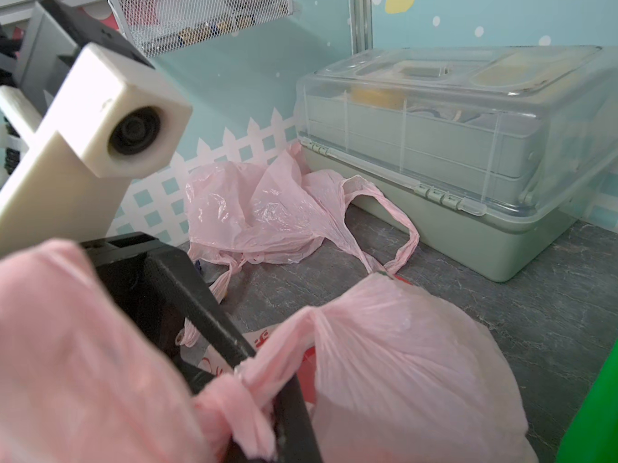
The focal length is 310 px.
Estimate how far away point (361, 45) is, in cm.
70.4
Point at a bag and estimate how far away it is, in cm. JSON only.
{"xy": [264, 214], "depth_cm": 54.5}
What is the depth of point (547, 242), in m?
0.397
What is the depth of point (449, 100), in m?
0.349
